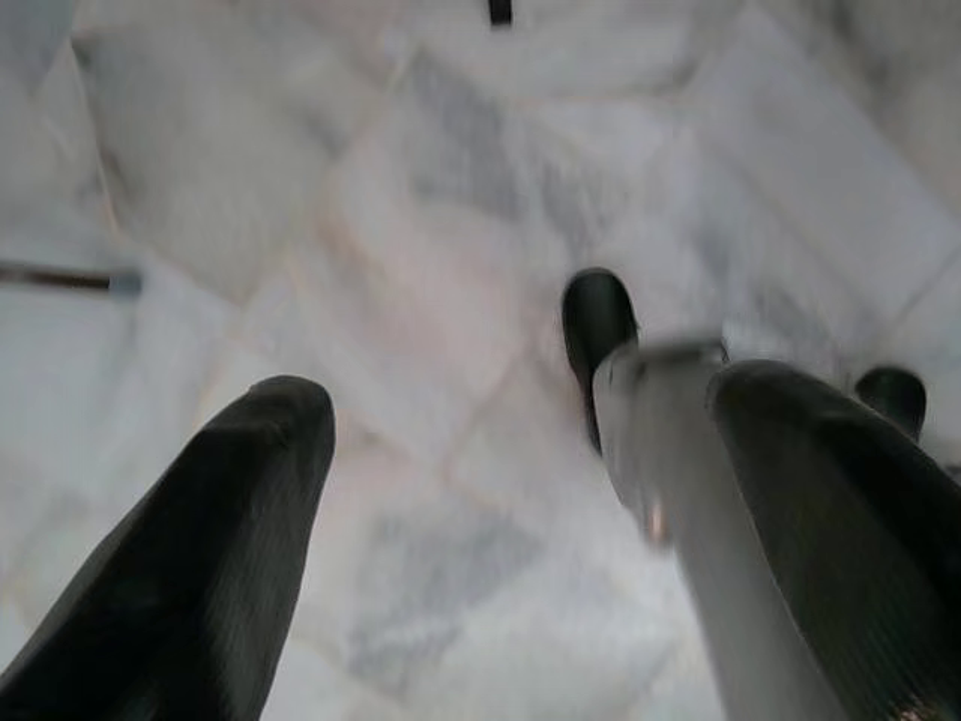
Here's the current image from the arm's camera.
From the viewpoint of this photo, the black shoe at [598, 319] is 58.6 centimeters away.
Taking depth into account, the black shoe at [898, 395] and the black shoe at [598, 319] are 30.1 centimeters apart.
